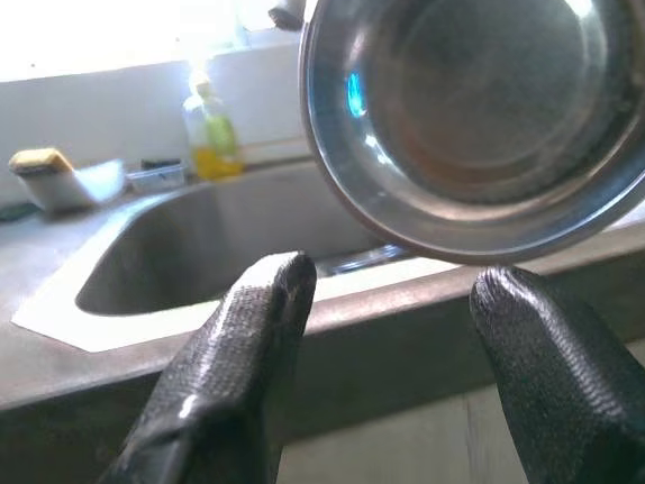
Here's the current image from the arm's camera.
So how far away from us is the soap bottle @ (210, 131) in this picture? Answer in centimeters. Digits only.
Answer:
70.1
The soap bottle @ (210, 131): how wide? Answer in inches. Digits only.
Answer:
2.6
